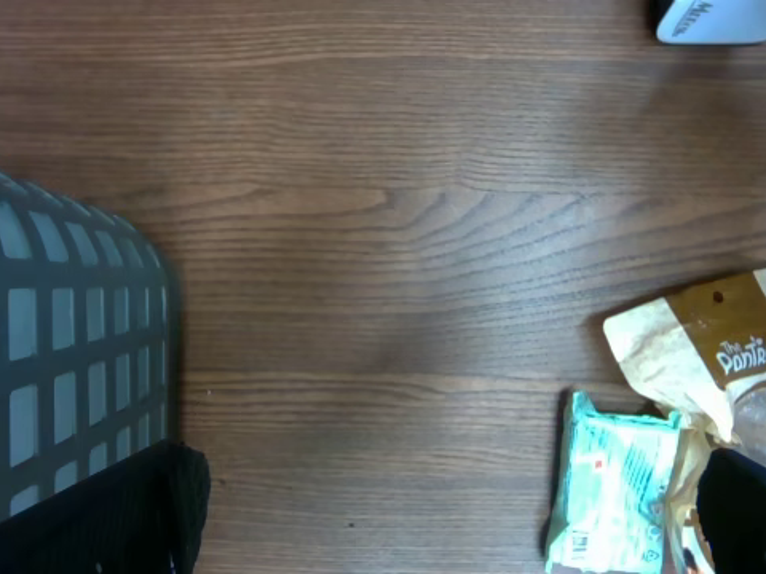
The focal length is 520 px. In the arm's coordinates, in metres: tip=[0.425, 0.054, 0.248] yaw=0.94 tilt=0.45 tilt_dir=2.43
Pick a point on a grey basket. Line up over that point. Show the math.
Grey basket: pixel (56, 327)
Where the gripper would land: (430, 337)
Error right in the image ≈ -0.144 m
Error up in the image ≈ 0.016 m
Image right, in the arm's axes = (cos(yaw), sin(yaw)) = (cos(0.94), sin(0.94)) = (0.590, 0.808)
Image up, in the arm's axes = (-sin(yaw), cos(yaw)) = (-0.808, 0.590)
Move = error right × image right + error up × image up = -0.144 × (0.590, 0.808) + 0.016 × (-0.808, 0.590) = (-0.098, -0.107) m
Goal = tip + move = (0.425, 0.054) + (-0.098, -0.107) = (0.327, -0.053) m
Distance to move = √((-0.098)² + (-0.107)²) = 0.145 m
Lined up before the move (within 0.02 m)? 0.145 ≥ 0.02, so no
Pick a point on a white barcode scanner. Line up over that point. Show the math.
White barcode scanner: pixel (755, 29)
Where the gripper would land: (430, 337)
Error right in the image ≈ 0.204 m
Error up in the image ≈ 0.199 m
Image right, in the arm's axes = (cos(yaw), sin(yaw)) = (cos(0.94), sin(0.94)) = (0.590, 0.808)
Image up, in the arm's axes = (-sin(yaw), cos(yaw)) = (-0.808, 0.590)
Move = error right × image right + error up × image up = 0.204 × (0.590, 0.808) + 0.199 × (-0.808, 0.590) = (-0.040, 0.282) m
Goal = tip + move = (0.425, 0.054) + (-0.040, 0.282) = (0.385, 0.336) m
Distance to move = √((-0.040)² + 0.282²) = 0.285 m
Lined up before the move (within 0.02 m)? 0.285 ≥ 0.02, so no
